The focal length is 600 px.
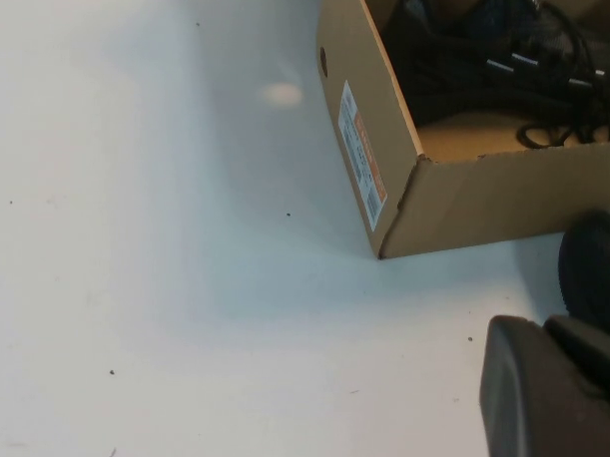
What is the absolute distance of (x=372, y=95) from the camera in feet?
1.325

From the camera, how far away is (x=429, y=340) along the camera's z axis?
42.5 cm

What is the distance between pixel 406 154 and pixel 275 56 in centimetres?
23.7

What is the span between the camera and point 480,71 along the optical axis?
473mm

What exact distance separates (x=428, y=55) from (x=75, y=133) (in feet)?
0.927

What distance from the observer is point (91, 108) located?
1.643 ft

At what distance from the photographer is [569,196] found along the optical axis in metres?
0.422

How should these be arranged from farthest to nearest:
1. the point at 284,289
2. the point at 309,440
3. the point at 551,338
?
the point at 284,289
the point at 309,440
the point at 551,338

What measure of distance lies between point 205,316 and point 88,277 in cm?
8.6

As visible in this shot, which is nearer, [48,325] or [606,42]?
[48,325]

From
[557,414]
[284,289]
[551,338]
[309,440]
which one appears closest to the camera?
[557,414]

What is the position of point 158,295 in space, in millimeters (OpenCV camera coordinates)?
(-102, 47, 423)

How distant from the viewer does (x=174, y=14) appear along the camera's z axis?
22.28 inches

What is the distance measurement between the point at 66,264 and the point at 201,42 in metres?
0.241

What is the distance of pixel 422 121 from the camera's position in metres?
0.508

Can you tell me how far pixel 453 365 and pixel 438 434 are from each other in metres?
0.049

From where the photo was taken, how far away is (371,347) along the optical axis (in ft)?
1.371

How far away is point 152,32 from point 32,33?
0.334 ft

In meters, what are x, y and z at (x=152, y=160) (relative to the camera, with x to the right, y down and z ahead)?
(-0.121, -0.054, 0.481)

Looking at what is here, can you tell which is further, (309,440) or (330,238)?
(330,238)

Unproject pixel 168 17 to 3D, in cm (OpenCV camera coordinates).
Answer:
(-12.5, -19.4, 56.4)

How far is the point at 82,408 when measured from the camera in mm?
380
